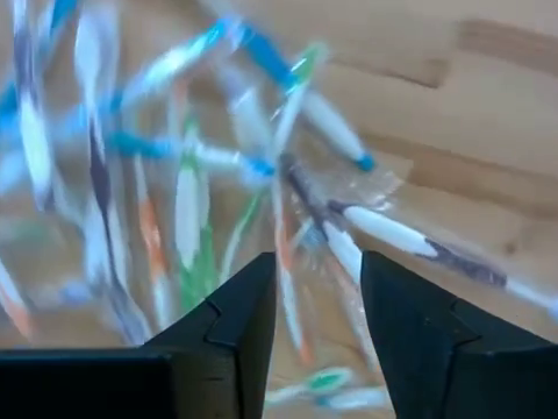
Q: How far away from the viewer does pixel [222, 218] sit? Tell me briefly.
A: Maybe 0.241 meters.
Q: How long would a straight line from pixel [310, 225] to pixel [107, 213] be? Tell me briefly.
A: roughly 0.132 meters
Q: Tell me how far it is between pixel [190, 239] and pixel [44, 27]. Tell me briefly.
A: 0.168 meters
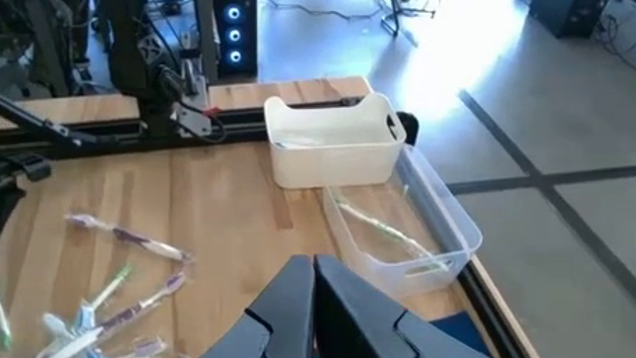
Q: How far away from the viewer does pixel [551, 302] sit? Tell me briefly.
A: Maybe 1.585 meters.
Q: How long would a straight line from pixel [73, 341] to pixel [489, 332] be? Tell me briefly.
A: roughly 0.446 meters
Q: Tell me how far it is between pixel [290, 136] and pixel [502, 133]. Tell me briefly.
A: 1.873 meters
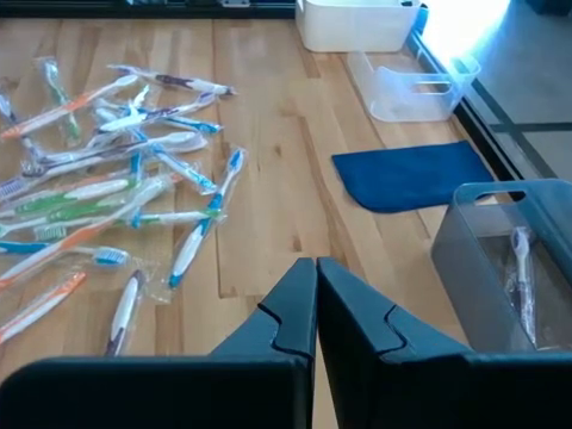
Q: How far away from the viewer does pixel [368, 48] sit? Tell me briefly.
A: Maybe 0.659 meters.
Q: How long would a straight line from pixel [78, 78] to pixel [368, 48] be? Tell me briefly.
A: roughly 0.464 meters
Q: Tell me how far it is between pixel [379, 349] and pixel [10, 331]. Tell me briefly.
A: 0.360 meters
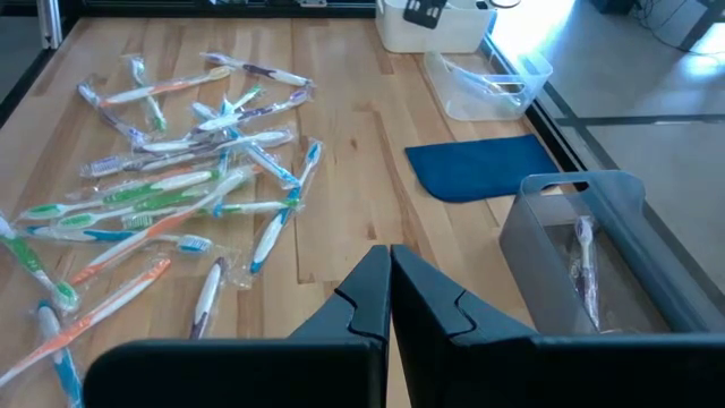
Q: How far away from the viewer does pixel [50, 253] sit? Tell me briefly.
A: Maybe 0.356 meters.
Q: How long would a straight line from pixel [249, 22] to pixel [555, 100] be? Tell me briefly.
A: roughly 1.951 meters
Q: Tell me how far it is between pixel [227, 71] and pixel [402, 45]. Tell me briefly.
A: 0.302 meters
